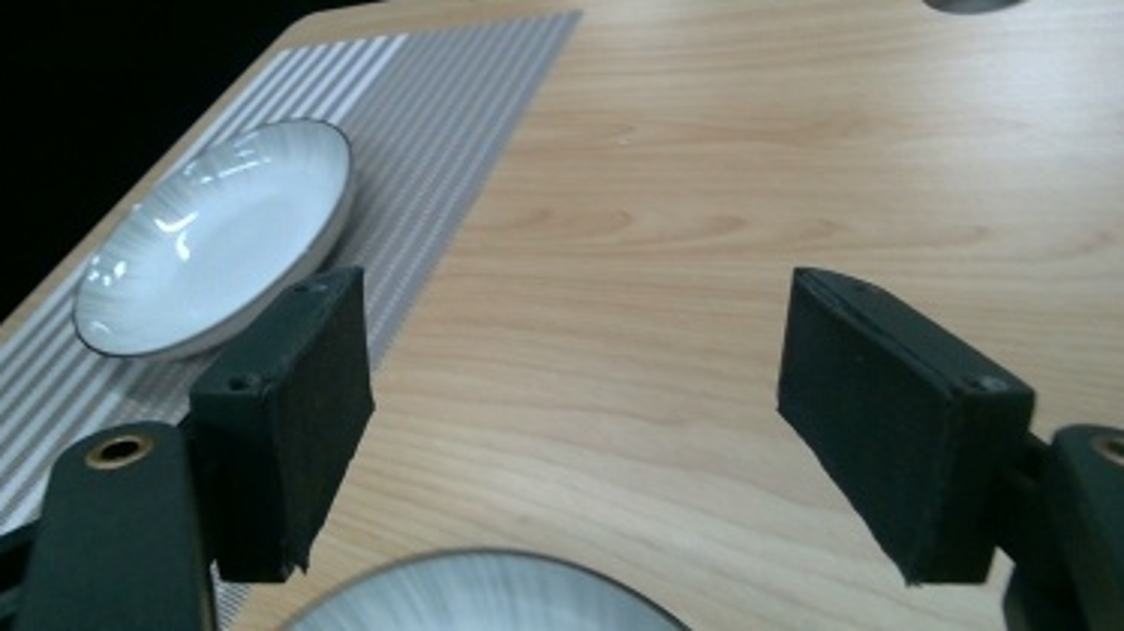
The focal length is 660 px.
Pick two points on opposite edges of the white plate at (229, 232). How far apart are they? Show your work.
Actual size ≈ 17.5 cm
Edges: (89, 344), (347, 138)
Apparent size = √((347 - 89)² + (344 - 138)²) = 330 px
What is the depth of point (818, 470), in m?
0.200
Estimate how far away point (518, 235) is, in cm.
31.7
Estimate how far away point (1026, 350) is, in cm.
20.1
